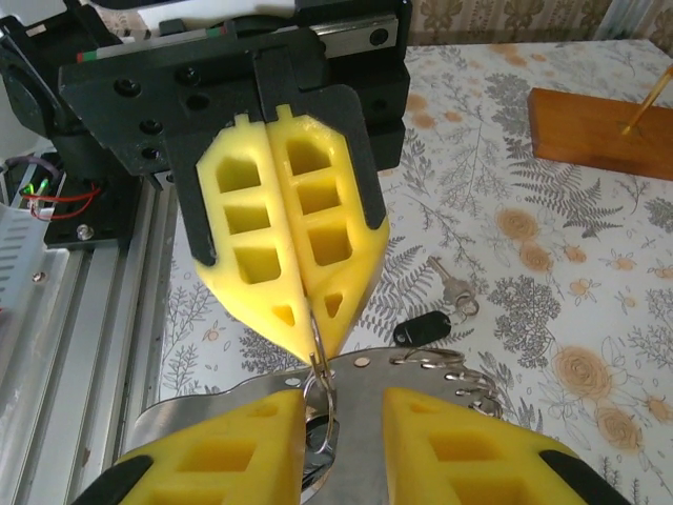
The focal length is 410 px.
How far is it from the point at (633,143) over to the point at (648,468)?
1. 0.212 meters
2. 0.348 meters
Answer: 2
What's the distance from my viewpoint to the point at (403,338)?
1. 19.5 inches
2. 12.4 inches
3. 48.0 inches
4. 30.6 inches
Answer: 2
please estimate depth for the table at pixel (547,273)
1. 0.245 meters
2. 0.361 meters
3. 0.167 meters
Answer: 2
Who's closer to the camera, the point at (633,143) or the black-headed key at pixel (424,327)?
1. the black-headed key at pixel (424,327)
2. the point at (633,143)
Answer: 1
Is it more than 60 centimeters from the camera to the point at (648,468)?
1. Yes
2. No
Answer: 2
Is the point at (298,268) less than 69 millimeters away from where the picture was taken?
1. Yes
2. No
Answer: 2
